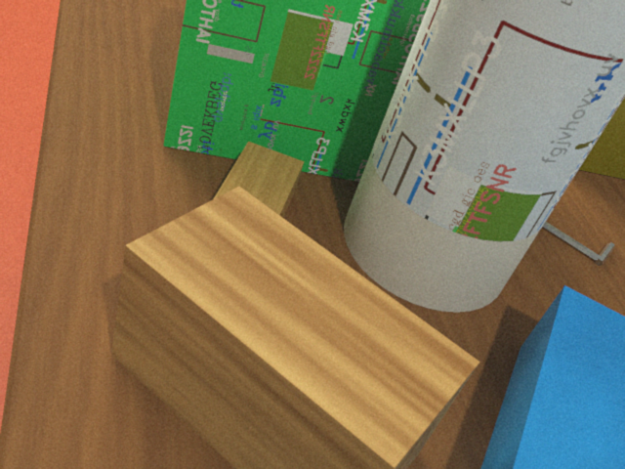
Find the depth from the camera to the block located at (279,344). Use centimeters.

18.5cm

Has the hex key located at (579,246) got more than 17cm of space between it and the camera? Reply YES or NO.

YES

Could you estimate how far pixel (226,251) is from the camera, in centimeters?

20.6cm

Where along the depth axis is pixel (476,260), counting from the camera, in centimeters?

26.8cm

